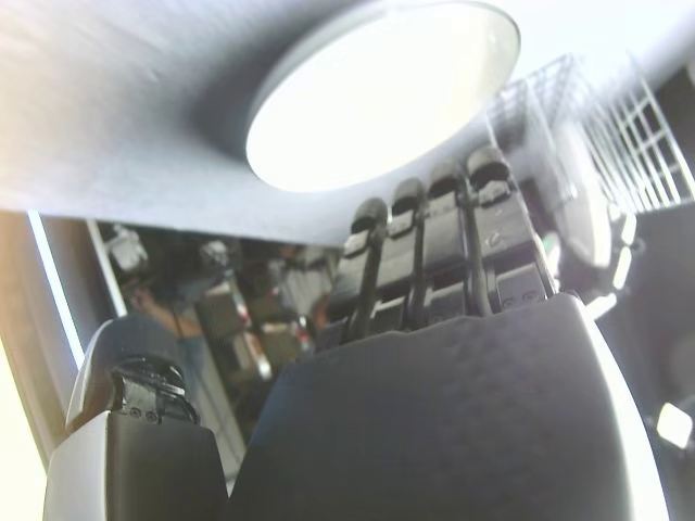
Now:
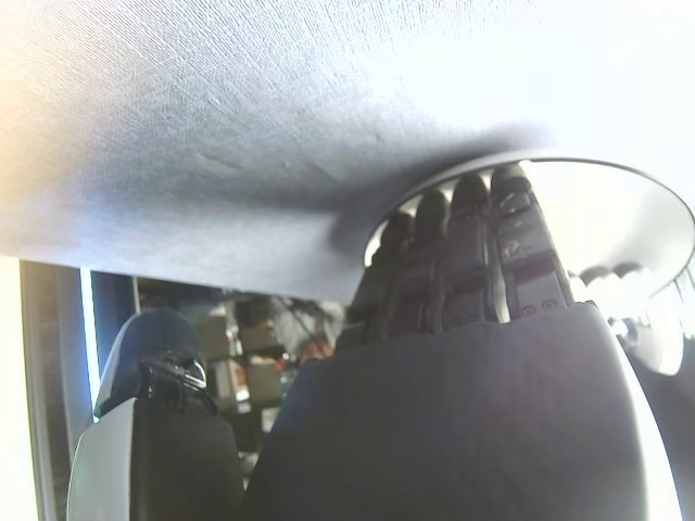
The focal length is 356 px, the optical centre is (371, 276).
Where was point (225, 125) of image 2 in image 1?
out of view
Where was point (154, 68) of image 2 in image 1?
out of view
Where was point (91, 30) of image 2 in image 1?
out of view
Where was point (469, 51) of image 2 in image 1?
out of view
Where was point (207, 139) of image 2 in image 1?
out of view
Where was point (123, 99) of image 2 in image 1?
out of view
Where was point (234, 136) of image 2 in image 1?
out of view
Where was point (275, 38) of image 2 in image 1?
out of view
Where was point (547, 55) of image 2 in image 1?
out of view
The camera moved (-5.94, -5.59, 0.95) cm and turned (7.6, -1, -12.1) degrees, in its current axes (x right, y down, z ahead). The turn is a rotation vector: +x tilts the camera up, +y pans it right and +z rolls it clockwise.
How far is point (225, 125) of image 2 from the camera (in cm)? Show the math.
Same point in image 1: out of view, so can't triangulate
Estimated depth ≈ 12.0 cm
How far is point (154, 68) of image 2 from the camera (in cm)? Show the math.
Same point in image 1: out of view, so can't triangulate
Estimated depth ≈ 9.4 cm
